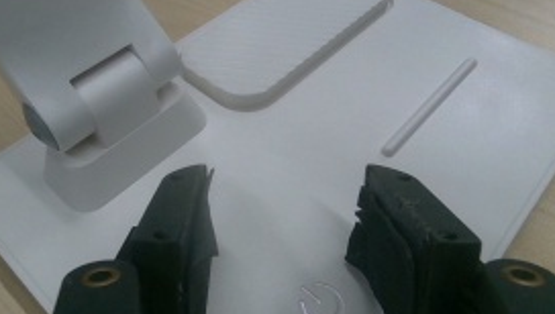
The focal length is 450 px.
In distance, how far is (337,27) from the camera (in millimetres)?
158

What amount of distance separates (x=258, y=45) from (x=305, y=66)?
18 mm

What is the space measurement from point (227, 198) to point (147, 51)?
0.04m

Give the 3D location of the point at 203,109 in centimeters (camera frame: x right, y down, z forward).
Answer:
(-2.3, -1.5, 13.8)

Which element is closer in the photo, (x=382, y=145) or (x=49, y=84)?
(x=49, y=84)

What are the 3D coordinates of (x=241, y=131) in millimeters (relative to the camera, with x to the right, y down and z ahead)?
(-11, -8, 133)

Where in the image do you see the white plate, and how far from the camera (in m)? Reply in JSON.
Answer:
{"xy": [415, 113], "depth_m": 0.140}

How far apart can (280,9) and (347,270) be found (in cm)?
10.1

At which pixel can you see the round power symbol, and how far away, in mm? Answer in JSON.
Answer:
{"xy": [323, 304], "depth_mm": 101}

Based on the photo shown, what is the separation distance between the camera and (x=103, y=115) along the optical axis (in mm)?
104

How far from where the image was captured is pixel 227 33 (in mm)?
156

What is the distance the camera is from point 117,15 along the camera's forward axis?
0.344ft

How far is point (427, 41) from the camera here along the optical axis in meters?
0.16

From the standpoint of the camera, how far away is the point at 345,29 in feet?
0.52

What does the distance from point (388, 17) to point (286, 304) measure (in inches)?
4.57

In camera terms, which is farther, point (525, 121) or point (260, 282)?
point (525, 121)

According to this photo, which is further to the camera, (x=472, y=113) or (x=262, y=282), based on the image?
(x=472, y=113)

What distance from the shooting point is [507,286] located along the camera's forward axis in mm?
62

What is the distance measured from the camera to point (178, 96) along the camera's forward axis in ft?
0.40
